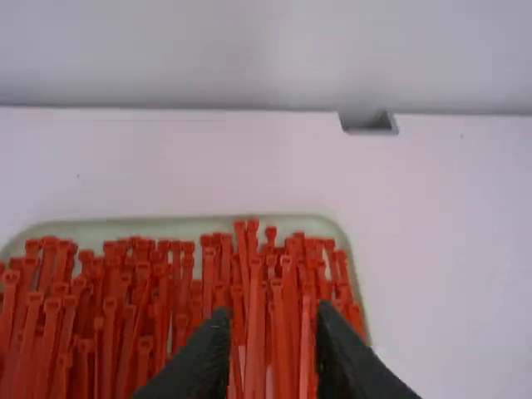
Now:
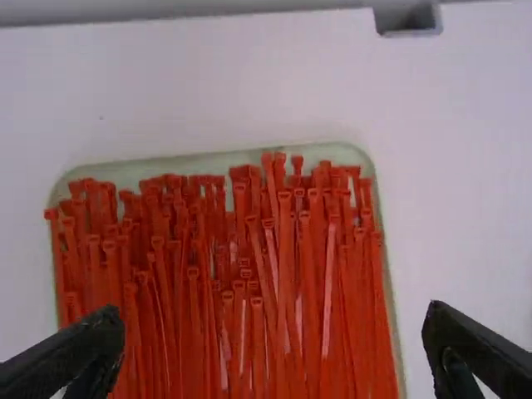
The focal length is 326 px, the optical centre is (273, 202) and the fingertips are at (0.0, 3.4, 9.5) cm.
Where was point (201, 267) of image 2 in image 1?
[156, 338]
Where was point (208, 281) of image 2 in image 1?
[162, 356]
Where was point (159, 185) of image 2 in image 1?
[124, 247]
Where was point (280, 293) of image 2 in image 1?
[246, 374]
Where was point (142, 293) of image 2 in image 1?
[78, 368]
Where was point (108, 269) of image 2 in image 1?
[43, 335]
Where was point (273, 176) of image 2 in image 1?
[244, 244]
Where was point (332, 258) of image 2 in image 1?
[306, 331]
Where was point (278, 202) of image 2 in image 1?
[249, 270]
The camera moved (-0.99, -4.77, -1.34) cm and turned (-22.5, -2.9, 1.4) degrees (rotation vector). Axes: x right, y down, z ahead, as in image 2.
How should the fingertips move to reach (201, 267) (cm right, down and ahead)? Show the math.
Match in image 1: (156, 338)
Lens distortion: small
Corrected for the turn = (156, 338) rotated by (22.5, 2.9, -1.4) degrees = (184, 204)
Parallax in y = 204 - 267 = -63 px
Pixels from centre = 204 - 202 = 2 px
Depth = (focal length * move down - pixels from centre * move ahead) / parallax = (326 * (-4.77) - 2 * (-1.34)) / (-63) = (-1555.02 - (-2.68)) / (-63) = -1552.34 / (-63) = 24.6 cm
Right of the camera = (x - centre x) * depth / focal length = (201 - 273) * 24.6 / 326 = -5.4 cm
Down from the camera = (y - centre y) * depth / focal length = (267 - 202) * 24.6 / 326 = 4.9 cm
From the fingertips = (right, down, depth) - fingertips = (-5.4, 4.9, 24.6) - (0.0, 3.4, 9.5) = (-5.4, 1.5, 15.1) cm
Would the fingertips close on that exact spot? no
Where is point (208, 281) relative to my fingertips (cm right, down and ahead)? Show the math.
Match in image 1: (162, 356)
Lens distortion: small
Corrected for the turn = (162, 356) rotated by (22.5, 2.9, -1.4) degrees = (192, 219)
Parallax in y = 219 - 281 = -62 px
Pixels from centre = 219 - 202 = 17 px
Depth = (focal length * move down - pixels from centre * move ahead) / parallax = (326 * (-4.77) - 17 * (-1.34)) / (-62) = (-1555.02 - (-22.78)) / (-62) = -1532.24 / (-62) = 24.7 cm
Right of the camera = (x - centre x) * depth / focal length = (208 - 273) * 24.7 / 326 = -4.9 cm
Down from the camera = (y - centre y) * depth / focal length = (281 - 202) * 24.7 / 326 = 6.0 cm
From the fingertips = (right, down, depth) - fingertips = (-4.9, 6.0, 24.7) - (0.0, 3.4, 9.5) = (-4.9, 2.6, 15.2) cm
Would the fingertips close on that exact spot? no
